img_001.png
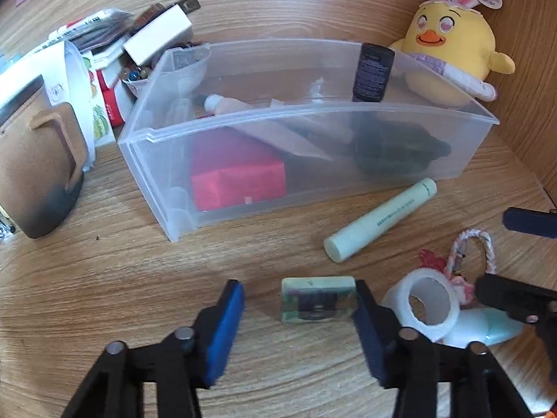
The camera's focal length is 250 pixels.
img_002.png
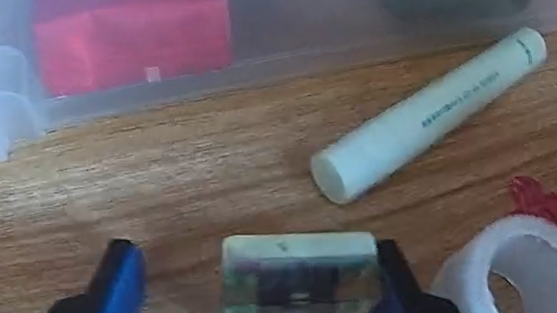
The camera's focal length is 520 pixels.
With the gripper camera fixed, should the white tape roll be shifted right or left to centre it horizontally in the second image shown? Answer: left
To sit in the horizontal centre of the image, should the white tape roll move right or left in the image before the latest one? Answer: left
